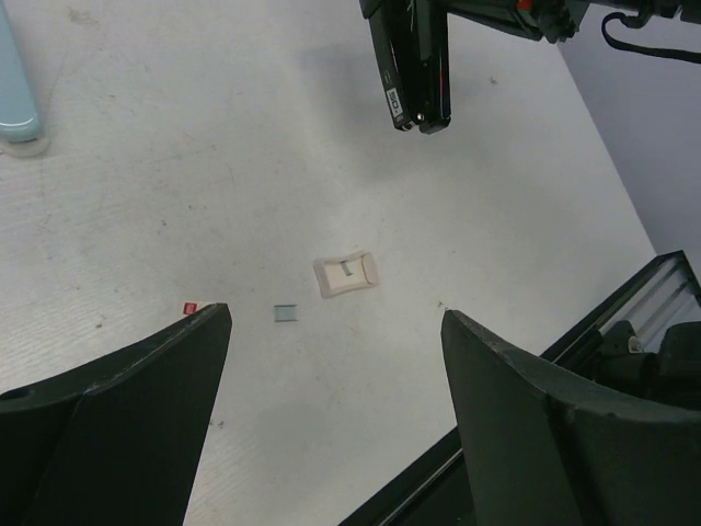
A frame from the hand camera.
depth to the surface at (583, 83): 67 cm.
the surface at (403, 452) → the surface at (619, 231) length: 46 cm.
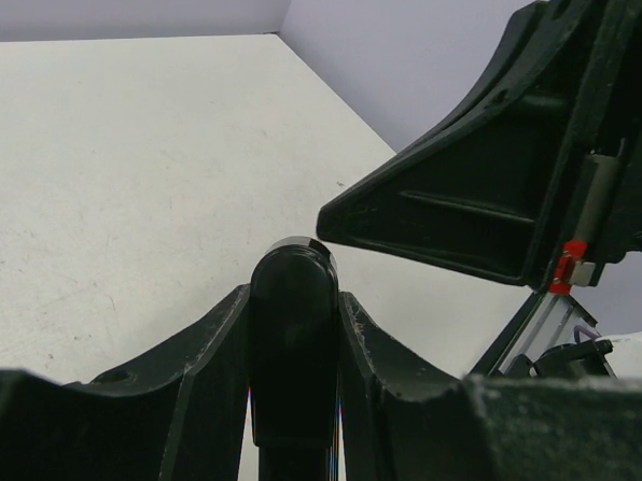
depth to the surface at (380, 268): 58 cm.
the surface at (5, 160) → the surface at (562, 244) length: 52 cm.
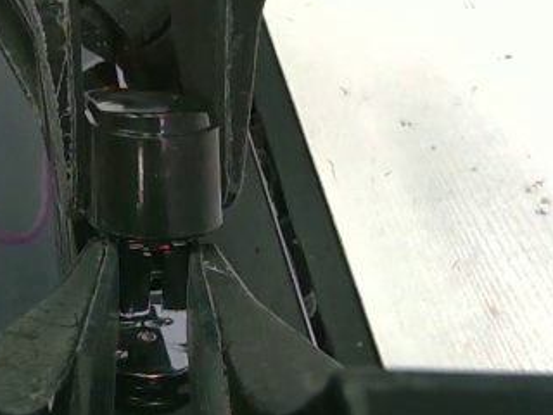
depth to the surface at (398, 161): 46 cm.
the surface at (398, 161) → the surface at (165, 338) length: 34 cm.
